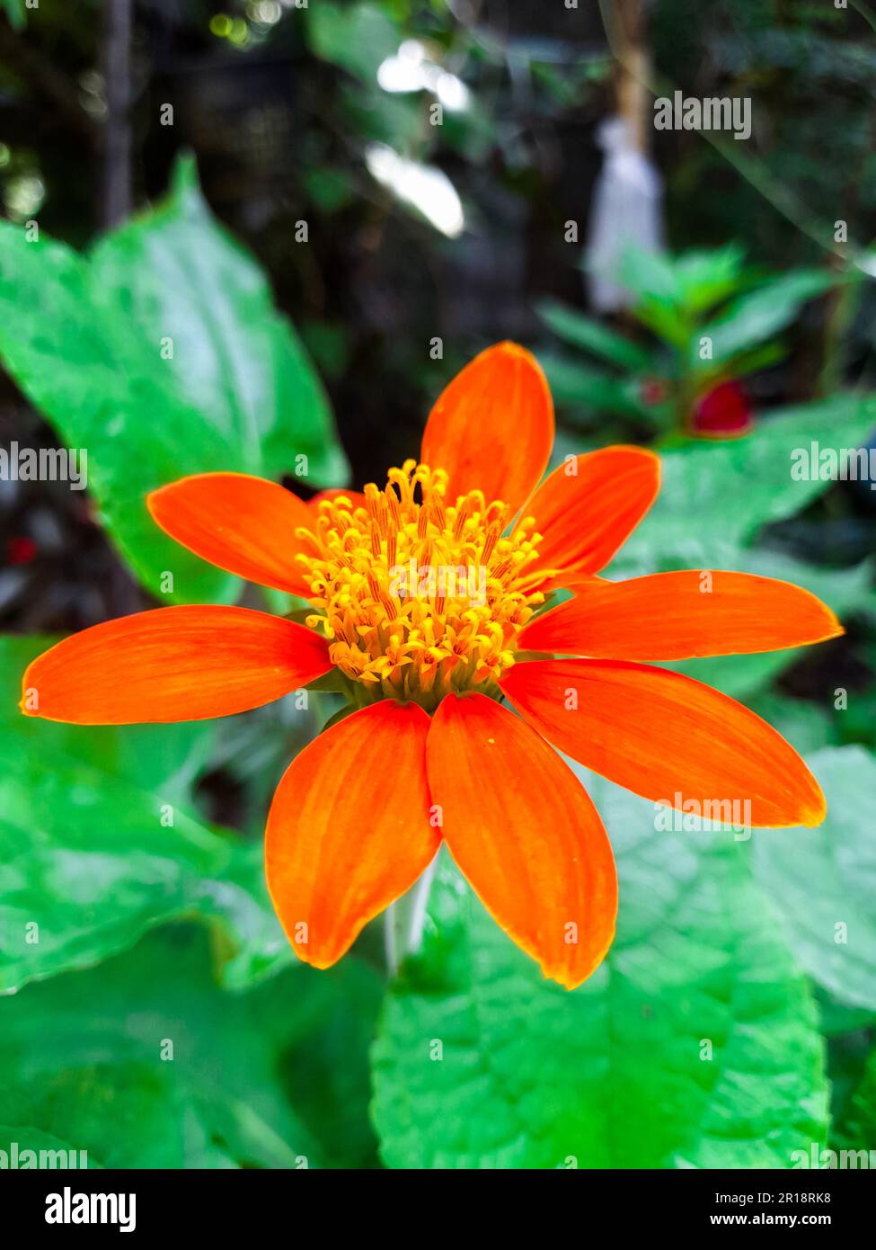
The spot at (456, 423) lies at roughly 133 mm from the camera.
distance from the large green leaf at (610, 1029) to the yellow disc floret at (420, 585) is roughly 47 mm
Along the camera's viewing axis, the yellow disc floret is 124 mm out.
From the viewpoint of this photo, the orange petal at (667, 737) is 108 mm away.
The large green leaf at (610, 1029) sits 119 mm from the camera.
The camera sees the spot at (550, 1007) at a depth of 120 mm.
